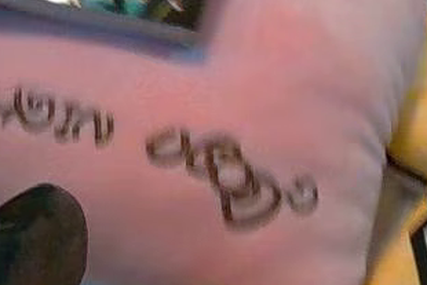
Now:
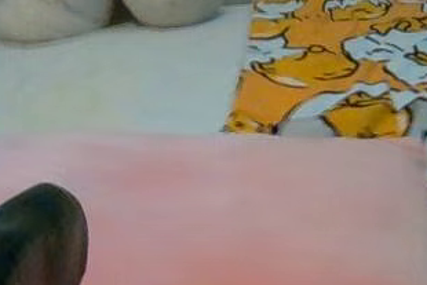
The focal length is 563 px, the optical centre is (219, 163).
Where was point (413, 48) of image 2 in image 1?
out of view
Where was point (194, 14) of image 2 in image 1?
out of view
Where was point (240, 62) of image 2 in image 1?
out of view
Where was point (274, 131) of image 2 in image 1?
out of view
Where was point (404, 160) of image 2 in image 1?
out of view
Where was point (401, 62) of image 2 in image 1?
out of view
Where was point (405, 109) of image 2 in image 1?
out of view
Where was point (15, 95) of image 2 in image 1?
out of view
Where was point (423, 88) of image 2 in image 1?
out of view
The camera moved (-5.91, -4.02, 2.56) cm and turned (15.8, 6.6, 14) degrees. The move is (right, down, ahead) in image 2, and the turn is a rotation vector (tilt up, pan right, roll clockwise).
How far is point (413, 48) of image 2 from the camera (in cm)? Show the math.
In image 1: out of view, so can't triangulate
Depth by eye ≈ 78.1 cm
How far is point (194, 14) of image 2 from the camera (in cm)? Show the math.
In image 1: out of view, so can't triangulate
Depth by eye ≈ 108.9 cm
